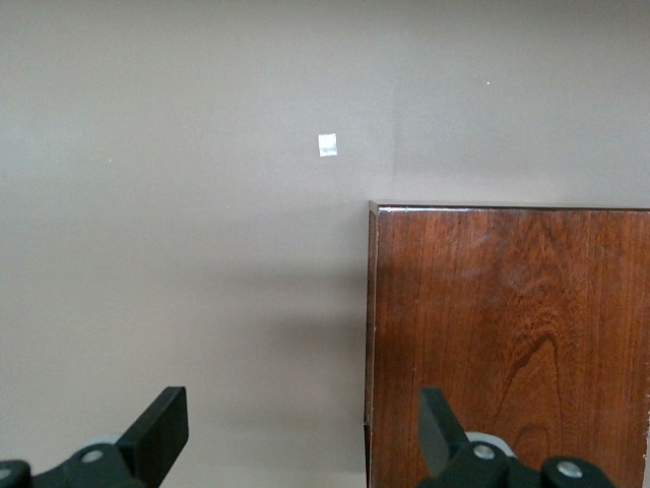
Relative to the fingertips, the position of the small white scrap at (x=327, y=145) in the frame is higher.
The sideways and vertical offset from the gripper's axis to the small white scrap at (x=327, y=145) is 0.3 in right and 6.7 in up.
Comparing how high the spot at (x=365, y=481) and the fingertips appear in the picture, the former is lower.
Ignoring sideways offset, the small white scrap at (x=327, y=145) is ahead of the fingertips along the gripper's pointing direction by 15.9 in.
